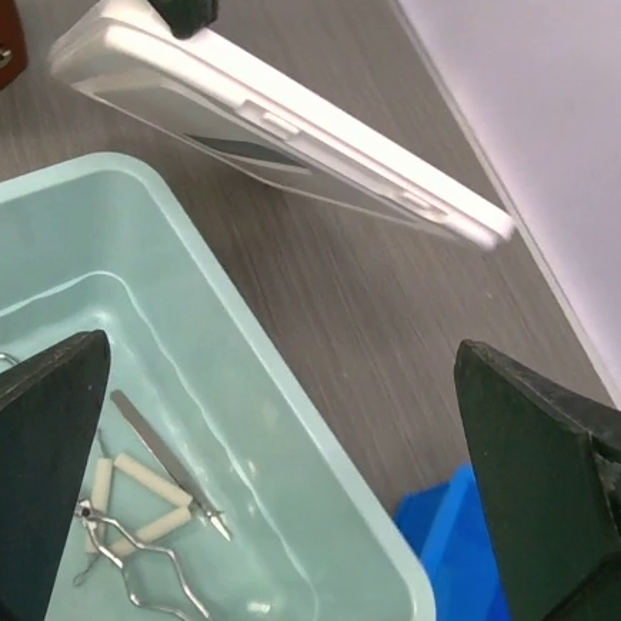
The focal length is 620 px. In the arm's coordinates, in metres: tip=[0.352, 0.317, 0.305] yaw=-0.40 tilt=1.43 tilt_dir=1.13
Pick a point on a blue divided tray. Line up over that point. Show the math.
Blue divided tray: at (438, 514)
Going straight down, the gripper lands at: (142, 527)
Error right in the image ≈ 0.161 m
Error up in the image ≈ 0.005 m
Image right, in the arm's axes = (cos(yaw), sin(yaw)) = (cos(-0.40), sin(-0.40)) = (0.921, -0.389)
Image up, in the arm's axes = (-sin(yaw), cos(yaw)) = (0.389, 0.921)
Move = error right · image right + error up · image up = 0.161 · (0.921, -0.389) + 0.005 · (0.389, 0.921) = (0.150, -0.058) m
New position = tip + move = (0.352, 0.317) + (0.150, -0.058) = (0.502, 0.259) m
Length of the move = √(0.150² + (-0.058)²) = 0.161 m
Lined up to begin with (within 0.02 m)? 0.161 ≥ 0.02, so no
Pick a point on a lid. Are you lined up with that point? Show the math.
Lid: at (190, 86)
Going straight down, the gripper lands at: (142, 527)
Error right in the image ≈ -0.026 m (measured parallel to the ground, though from here the point appears right of the landing spot)
Error up in the image ≈ 0.113 m
Image right, in the arm's axes = (cos(yaw), sin(yaw)) = (cos(-0.40), sin(-0.40)) = (0.921, -0.389)
Image up, in the arm's axes = (-sin(yaw), cos(yaw)) = (0.389, 0.921)
Move = error right · image right + error up · image up = -0.026 · (0.921, -0.389) + 0.113 · (0.389, 0.921) = (0.020, 0.114) m
New position = tip + move = (0.352, 0.317) + (0.020, 0.114) = (0.372, 0.431) m
Length of the move = √(0.020² + 0.114²) = 0.116 m
Lined up (within 0.02 m)? 0.116 ≥ 0.02, so no
